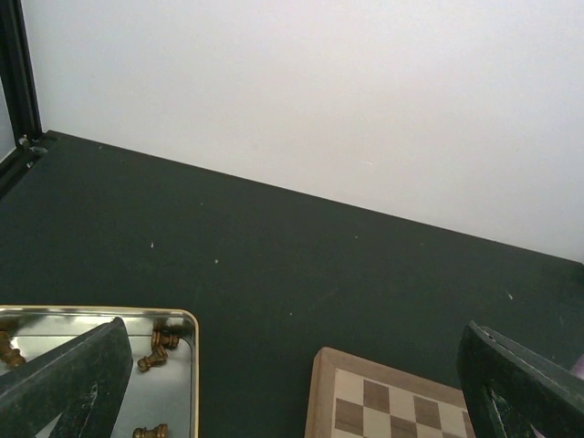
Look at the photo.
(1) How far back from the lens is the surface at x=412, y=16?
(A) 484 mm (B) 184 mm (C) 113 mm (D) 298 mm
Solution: (A)
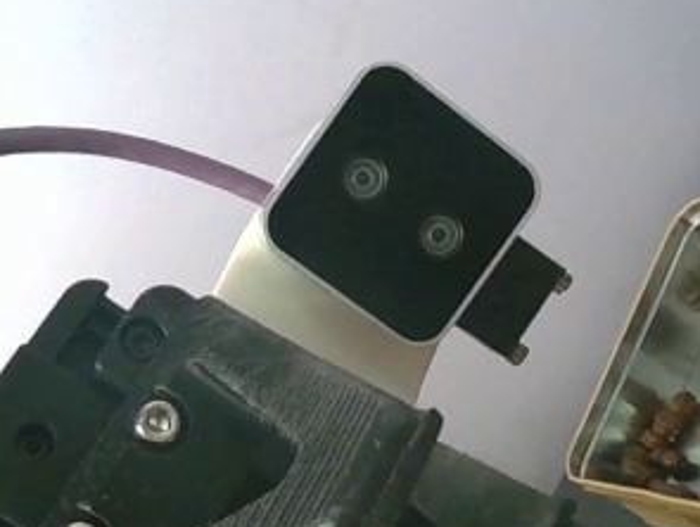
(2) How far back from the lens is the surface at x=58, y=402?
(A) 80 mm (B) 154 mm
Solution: (B)
